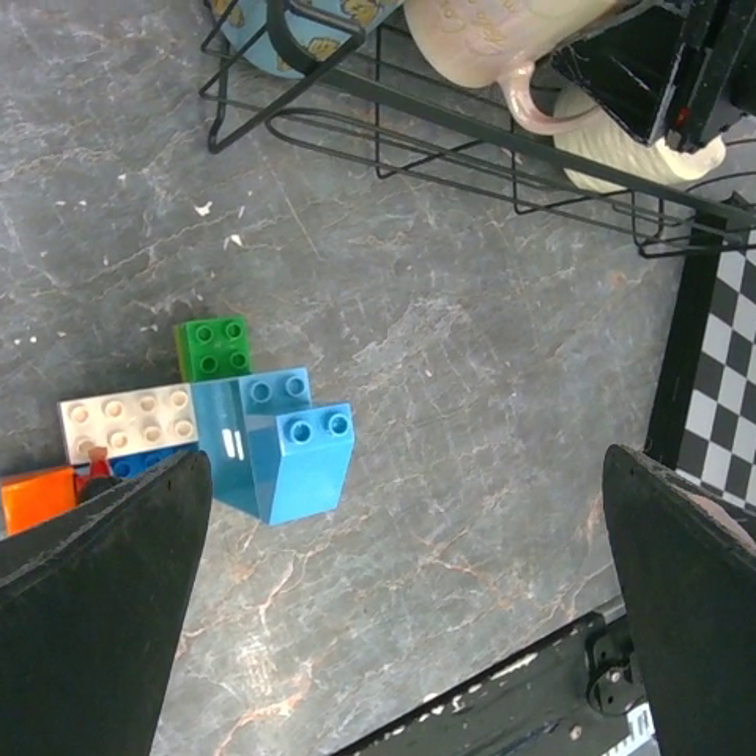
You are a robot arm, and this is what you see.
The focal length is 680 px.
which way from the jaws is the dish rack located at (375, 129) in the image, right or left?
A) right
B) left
B) left
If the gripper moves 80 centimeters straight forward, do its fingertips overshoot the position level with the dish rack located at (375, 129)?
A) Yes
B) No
A) Yes
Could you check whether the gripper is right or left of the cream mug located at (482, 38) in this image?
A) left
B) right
A) left
